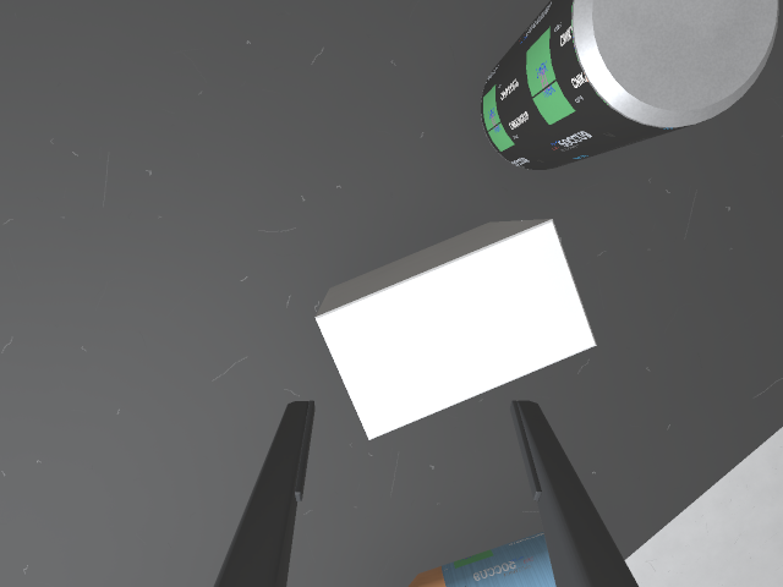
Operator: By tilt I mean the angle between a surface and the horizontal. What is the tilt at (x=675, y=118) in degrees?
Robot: 45
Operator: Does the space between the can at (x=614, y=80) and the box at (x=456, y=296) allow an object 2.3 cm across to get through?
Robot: yes
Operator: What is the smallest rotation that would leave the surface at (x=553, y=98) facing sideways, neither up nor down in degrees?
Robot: 0
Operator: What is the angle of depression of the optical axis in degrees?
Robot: 82
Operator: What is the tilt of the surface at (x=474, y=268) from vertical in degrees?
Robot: 90
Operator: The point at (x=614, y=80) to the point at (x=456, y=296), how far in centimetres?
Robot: 8.7
